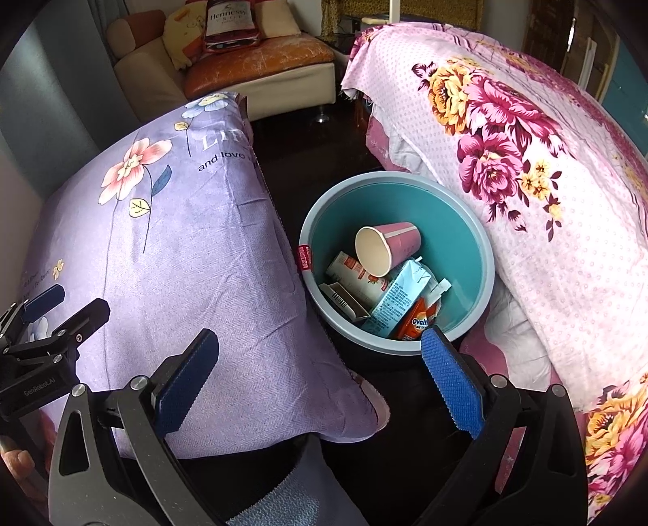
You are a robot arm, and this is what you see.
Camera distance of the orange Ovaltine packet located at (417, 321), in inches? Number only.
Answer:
12.8
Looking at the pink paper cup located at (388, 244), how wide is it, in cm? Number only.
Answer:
6.3
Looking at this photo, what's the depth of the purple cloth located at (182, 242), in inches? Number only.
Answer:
8.9
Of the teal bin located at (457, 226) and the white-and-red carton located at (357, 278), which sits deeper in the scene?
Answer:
white-and-red carton
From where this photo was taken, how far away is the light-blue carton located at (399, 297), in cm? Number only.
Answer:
31.0
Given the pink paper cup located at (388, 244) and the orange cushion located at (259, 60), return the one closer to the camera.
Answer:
pink paper cup
